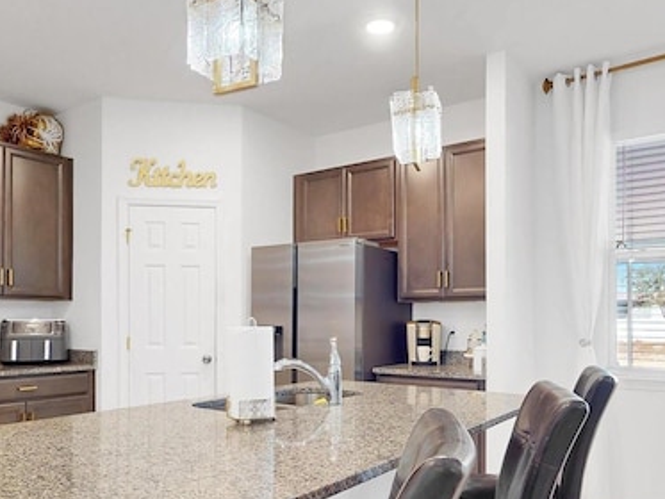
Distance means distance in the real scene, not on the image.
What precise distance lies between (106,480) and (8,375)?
2885 millimetres

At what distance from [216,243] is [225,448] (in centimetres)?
293

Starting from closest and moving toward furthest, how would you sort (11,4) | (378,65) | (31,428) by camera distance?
(31,428)
(11,4)
(378,65)

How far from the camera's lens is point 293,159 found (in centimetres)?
475

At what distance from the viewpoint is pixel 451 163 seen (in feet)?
12.7

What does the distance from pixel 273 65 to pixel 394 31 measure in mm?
1689

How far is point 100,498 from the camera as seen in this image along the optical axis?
0.93m

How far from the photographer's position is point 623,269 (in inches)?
138

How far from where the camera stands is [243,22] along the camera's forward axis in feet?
5.18

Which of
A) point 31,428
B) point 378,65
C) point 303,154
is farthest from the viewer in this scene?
point 303,154

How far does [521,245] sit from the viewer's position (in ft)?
11.5

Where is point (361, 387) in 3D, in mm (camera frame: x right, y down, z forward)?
(126, 615, 2528)

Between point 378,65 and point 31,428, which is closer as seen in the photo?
point 31,428

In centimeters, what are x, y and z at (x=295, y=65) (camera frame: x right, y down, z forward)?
(-22, -107, 364)

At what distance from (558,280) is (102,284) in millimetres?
2969

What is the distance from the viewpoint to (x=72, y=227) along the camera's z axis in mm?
4231

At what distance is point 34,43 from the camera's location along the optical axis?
11.1 feet

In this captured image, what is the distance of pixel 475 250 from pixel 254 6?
247 cm

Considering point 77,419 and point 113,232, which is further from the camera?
point 113,232

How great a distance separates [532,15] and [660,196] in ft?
4.31

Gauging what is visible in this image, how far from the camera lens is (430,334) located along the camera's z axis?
3.95 m

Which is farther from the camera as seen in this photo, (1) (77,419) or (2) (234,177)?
(2) (234,177)

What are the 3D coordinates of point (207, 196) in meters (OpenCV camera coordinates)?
(-0.87, -0.35, 4.20)
